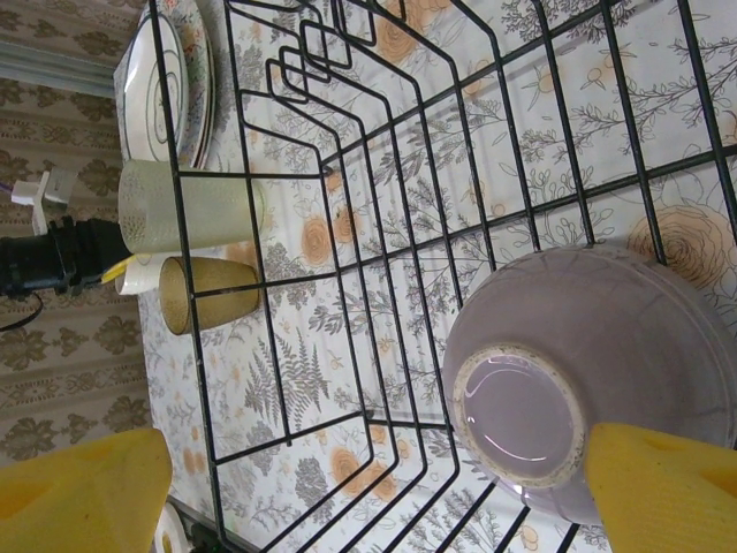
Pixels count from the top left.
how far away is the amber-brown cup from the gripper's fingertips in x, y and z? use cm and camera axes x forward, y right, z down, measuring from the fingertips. (32.1, -14.2, -0.4)
